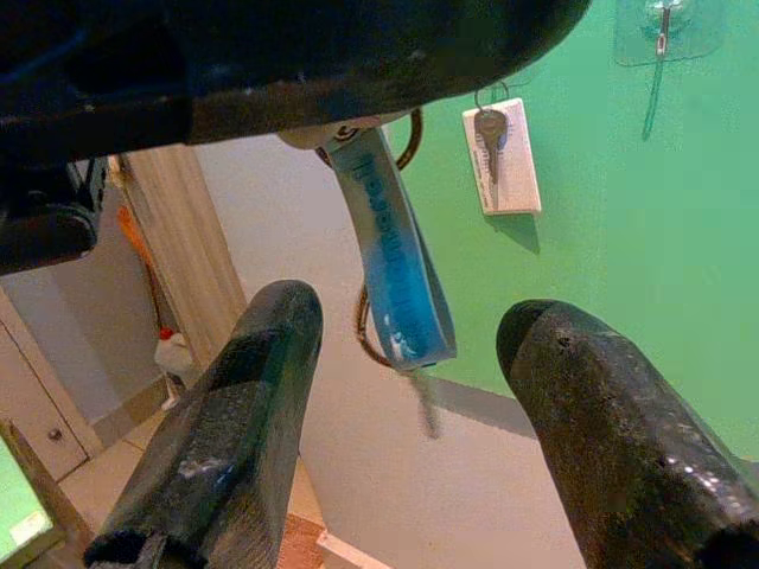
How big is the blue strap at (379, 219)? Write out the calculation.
Physical size ~ 5.1 cm
Edge pixels: (352, 138), (427, 364)
Size in pixels = sqrt((427 - 352)**2 + (364 - 138)**2) = 238 px
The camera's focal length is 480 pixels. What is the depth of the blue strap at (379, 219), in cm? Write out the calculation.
Distance from the camera = focal length * physical size / size in pixels = 480 * 5.1 / 238 = 10.3 cm
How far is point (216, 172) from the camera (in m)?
0.56
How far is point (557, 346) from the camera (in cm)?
8.1
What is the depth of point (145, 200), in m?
0.94
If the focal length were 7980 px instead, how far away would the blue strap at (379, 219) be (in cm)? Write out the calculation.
Distance from the camera = focal length * physical size / size in pixels = 7980 * 5.1 / 238 = 171.0 cm
